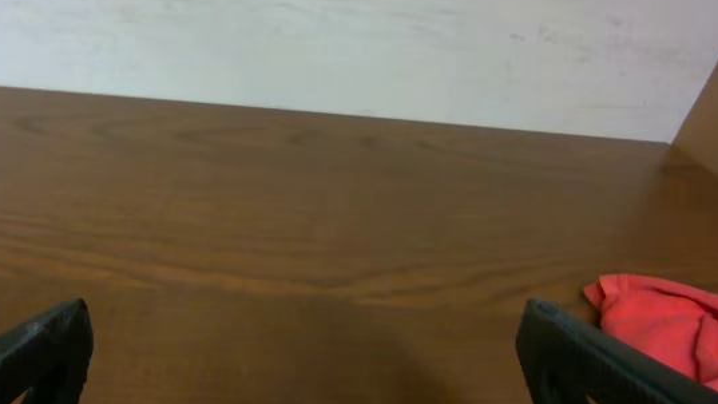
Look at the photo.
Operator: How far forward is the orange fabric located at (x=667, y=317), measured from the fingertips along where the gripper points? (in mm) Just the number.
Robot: 167
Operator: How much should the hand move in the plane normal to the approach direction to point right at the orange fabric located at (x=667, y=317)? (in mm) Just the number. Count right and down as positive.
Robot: 259, 148
